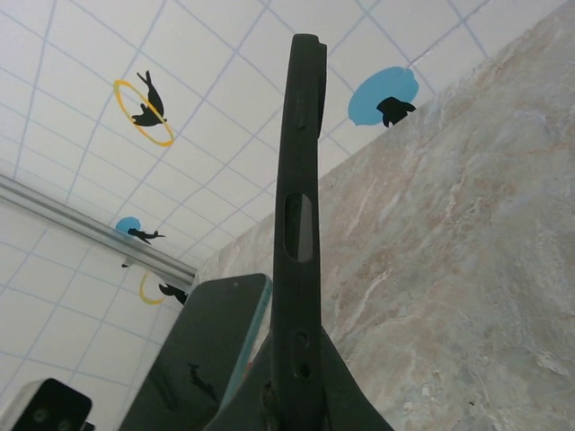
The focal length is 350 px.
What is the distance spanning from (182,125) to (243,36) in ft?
0.528

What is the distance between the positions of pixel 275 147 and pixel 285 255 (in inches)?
17.09

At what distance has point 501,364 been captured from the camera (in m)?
0.197

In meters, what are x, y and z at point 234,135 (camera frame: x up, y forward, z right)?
(0.112, 0.488, -0.079)

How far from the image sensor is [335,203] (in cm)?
43.3

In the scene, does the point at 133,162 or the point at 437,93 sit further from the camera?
the point at 133,162

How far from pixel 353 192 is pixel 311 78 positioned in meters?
0.314

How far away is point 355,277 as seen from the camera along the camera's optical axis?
13.14 inches

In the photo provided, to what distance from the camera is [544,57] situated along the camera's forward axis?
0.935 feet

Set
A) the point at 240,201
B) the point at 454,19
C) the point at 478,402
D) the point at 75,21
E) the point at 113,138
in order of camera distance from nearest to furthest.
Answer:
the point at 478,402
the point at 454,19
the point at 75,21
the point at 113,138
the point at 240,201

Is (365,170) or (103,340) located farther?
(103,340)

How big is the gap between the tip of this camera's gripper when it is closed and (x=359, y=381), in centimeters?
20.4

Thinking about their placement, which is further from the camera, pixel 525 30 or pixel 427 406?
pixel 525 30

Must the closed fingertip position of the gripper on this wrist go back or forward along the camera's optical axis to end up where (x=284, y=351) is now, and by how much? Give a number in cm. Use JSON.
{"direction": "back", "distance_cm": 2.8}

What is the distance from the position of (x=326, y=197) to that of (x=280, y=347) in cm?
39.8

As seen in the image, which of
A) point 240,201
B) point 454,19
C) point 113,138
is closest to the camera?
point 454,19

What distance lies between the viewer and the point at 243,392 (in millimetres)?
61

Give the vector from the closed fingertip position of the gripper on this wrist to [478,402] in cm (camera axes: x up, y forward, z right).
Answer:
(-7.1, 10.1, 10.4)

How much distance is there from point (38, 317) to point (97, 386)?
156 millimetres

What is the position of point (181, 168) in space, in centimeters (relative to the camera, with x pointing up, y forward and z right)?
(7.5, 55.3, -17.3)

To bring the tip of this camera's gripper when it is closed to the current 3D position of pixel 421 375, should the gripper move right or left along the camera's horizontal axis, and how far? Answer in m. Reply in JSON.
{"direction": "right", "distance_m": 0.085}

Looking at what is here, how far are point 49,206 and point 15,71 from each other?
27.7cm

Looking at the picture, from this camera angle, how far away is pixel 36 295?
0.606 m

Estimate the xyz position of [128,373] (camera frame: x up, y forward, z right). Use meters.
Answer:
(-0.291, 0.644, -0.300)

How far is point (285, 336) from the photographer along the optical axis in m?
0.068

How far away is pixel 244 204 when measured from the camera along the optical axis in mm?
597

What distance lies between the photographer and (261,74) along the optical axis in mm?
414
